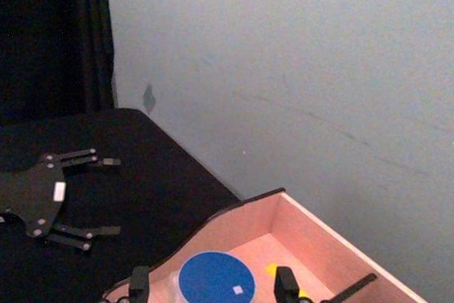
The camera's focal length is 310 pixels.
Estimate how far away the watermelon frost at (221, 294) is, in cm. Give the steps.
Actual size: about 5.1 cm
Opposite edges: (176, 294), (253, 295)
Size in pixels = sqrt((253 - 176)^2 + (295 - 294)^2) = 77 px
Depth = focal length * actual size / size in pixels = 310 * 5.1 / 77 = 20.5 cm
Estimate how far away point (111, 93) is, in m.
0.91
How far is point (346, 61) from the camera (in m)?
0.31
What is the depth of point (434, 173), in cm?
27.0
